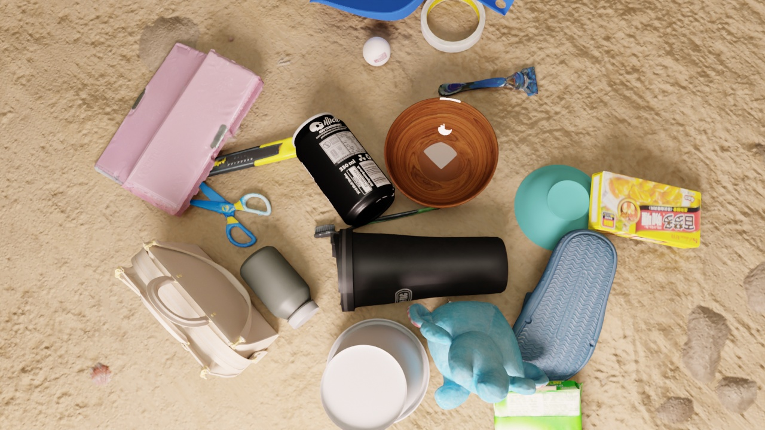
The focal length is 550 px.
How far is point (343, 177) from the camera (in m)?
0.693
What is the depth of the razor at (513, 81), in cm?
78.0
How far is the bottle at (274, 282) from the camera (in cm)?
72.5
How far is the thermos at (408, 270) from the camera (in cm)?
70.2
